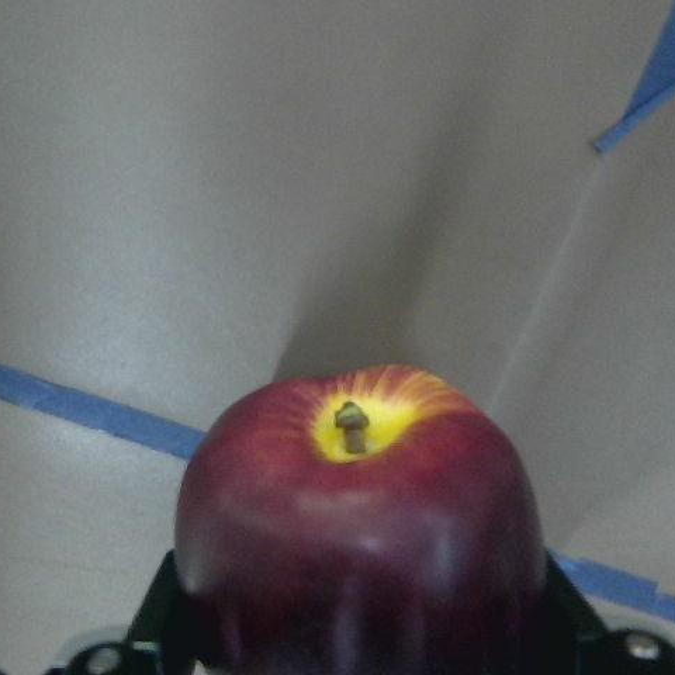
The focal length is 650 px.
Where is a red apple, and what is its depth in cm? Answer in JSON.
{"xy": [362, 537], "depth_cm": 11.1}
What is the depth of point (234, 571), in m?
0.12
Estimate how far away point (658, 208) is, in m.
0.14
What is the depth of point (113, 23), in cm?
14.3
